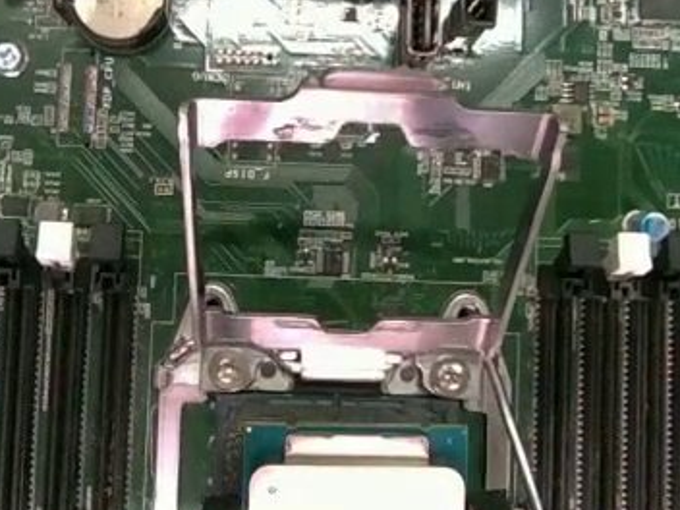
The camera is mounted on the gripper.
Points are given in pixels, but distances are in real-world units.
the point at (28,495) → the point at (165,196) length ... 2.7 inches
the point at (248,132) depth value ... 4.7 inches
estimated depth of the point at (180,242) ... 6.5 inches
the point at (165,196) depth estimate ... 6.5 inches
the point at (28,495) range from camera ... 6.4 inches
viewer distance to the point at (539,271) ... 6.8 inches
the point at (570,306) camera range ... 6.7 inches
